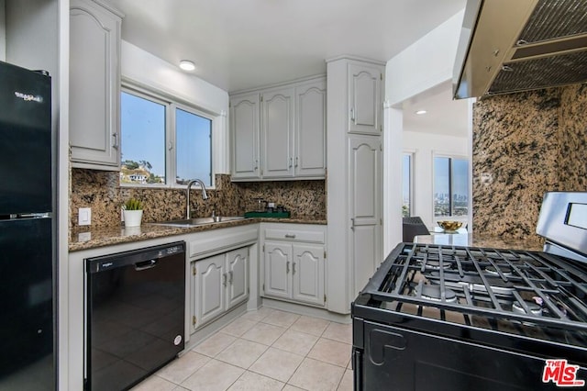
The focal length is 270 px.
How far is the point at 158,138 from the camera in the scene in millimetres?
2582

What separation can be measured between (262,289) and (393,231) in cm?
146

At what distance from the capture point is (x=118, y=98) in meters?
1.84

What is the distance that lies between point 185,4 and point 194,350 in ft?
7.95

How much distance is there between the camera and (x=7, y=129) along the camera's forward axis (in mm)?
1057

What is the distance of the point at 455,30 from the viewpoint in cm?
188

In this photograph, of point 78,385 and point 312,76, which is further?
point 312,76

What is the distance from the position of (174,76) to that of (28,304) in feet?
7.11

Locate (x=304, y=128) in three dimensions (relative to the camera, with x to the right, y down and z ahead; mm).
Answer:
(122, -716, 2885)

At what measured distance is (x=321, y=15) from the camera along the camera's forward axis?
188 centimetres

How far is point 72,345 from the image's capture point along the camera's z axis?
1340 mm

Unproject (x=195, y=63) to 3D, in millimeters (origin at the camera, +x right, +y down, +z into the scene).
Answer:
(-916, -1234, 2547)

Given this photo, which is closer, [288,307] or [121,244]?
[121,244]

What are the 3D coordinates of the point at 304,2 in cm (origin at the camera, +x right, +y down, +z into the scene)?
(7, -124, 175)

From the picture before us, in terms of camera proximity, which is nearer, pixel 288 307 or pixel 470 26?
pixel 470 26

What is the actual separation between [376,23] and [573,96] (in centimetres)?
130

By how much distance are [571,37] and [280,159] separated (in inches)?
96.4

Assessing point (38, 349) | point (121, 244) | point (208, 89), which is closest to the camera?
point (38, 349)

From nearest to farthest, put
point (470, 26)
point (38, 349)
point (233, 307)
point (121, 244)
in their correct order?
point (470, 26) → point (38, 349) → point (121, 244) → point (233, 307)

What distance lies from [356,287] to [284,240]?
82cm

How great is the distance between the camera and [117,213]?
2.10 metres

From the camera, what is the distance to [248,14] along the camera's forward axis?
6.08 ft

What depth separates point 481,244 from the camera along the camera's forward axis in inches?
50.2
